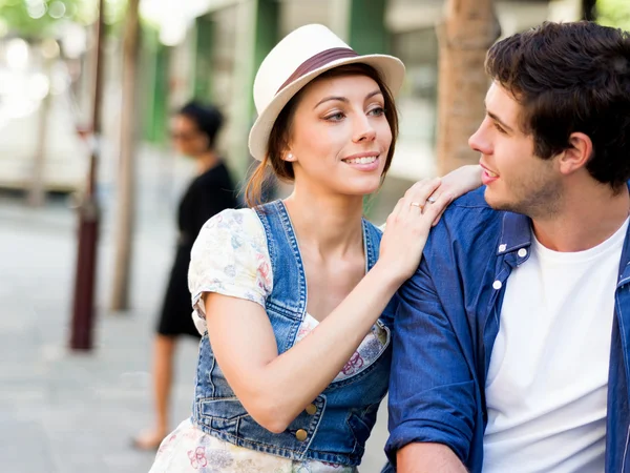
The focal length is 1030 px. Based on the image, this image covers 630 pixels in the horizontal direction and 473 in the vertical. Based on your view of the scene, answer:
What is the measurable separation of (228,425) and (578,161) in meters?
1.04

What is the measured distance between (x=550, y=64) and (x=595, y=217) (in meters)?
0.38

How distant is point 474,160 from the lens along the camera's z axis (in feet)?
13.4

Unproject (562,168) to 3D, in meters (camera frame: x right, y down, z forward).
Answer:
(0.57, -0.16, 2.38)

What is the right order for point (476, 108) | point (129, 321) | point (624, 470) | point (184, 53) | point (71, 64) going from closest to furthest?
point (624, 470) → point (476, 108) → point (129, 321) → point (71, 64) → point (184, 53)

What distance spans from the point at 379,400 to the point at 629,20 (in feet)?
12.3

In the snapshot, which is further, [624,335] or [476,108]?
[476,108]

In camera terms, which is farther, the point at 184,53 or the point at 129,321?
the point at 184,53

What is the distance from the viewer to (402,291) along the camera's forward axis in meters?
2.54

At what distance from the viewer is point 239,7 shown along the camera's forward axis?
62.1 ft

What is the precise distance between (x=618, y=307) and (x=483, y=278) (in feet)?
1.06

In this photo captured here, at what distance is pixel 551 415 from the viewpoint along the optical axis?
2.39 meters

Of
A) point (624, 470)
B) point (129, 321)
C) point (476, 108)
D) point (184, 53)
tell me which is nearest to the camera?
point (624, 470)

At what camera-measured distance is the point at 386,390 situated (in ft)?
8.75

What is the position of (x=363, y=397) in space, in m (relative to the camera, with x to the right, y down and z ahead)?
(0.12, 0.40, 2.58)

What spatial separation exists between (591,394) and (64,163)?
52.2ft

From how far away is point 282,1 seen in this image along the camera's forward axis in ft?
57.1

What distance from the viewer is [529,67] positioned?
2.33 metres

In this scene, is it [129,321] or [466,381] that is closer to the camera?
[466,381]

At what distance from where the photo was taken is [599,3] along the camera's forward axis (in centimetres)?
576

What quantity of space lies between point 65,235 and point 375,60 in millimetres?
12633

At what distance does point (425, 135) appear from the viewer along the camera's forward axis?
1291 cm

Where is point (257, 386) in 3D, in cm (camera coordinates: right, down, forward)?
(-13, 34, 232)
